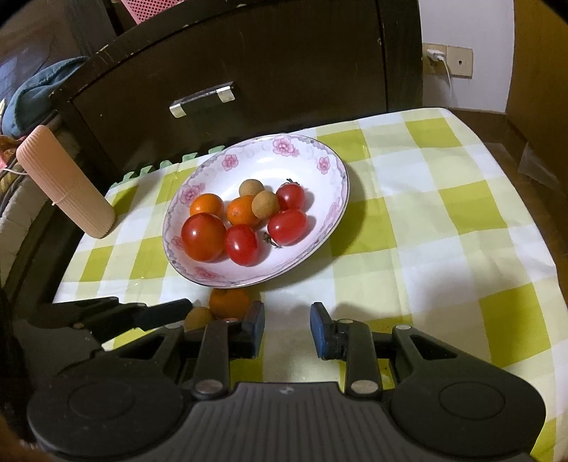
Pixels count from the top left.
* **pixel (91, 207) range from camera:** 27.7cm.
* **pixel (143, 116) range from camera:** 30.2cm.
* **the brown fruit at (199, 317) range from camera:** 18.5cm.
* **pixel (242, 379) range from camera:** 17.5cm.
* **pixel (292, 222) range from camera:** 20.6cm.
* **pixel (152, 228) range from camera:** 29.2cm.
